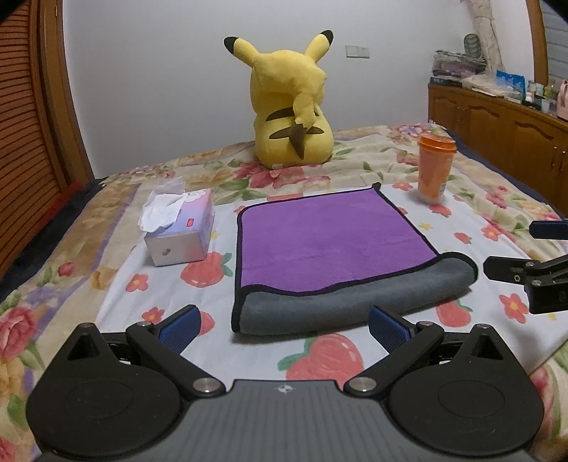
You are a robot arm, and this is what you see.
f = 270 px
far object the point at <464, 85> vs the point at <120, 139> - The point at <120, 139>
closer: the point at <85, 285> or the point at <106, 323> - The point at <106, 323>
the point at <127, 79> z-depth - 4.0 feet
